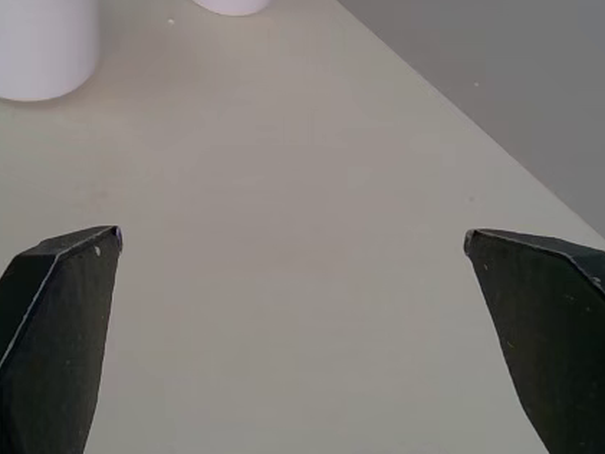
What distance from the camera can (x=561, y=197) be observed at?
0.438 m

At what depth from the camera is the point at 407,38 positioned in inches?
17.78

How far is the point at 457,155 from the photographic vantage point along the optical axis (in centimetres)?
41.3

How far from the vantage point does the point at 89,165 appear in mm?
295

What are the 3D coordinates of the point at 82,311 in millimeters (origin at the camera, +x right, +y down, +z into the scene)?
(-32, 12, 82)

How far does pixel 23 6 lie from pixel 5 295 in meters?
0.227

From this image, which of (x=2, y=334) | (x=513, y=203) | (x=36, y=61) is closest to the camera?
(x=2, y=334)

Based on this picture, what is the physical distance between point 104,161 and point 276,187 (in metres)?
0.100

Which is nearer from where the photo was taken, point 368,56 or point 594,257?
point 594,257

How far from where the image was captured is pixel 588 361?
0.250 feet

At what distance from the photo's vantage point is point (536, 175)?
17.22 inches

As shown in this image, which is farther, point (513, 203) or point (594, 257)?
point (513, 203)

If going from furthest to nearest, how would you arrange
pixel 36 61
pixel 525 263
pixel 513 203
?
pixel 513 203 → pixel 36 61 → pixel 525 263

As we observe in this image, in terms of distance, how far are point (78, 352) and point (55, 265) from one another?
1.4cm

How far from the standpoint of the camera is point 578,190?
0.450 metres

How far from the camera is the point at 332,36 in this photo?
418 millimetres

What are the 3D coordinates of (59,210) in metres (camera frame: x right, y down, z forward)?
(-0.123, -0.008, 0.277)

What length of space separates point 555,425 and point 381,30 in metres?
0.404

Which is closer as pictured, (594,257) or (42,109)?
(594,257)

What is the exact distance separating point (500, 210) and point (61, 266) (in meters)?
0.372

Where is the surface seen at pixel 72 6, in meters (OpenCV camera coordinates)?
(-0.112, -0.108, 0.261)

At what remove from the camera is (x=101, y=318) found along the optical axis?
3.67 inches
